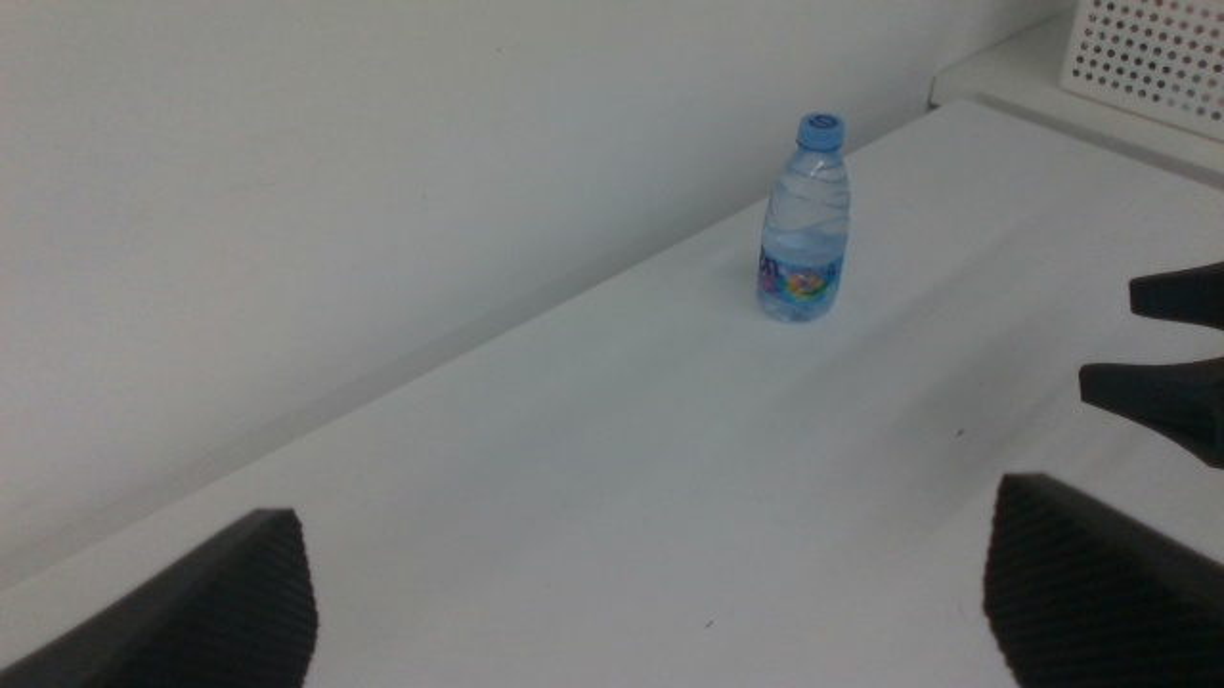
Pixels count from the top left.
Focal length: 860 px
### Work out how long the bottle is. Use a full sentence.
The object referred to as the bottle is roughly 0.167 m long.

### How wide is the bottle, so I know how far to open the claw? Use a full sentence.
The span of the bottle from edge to edge is 0.067 m.

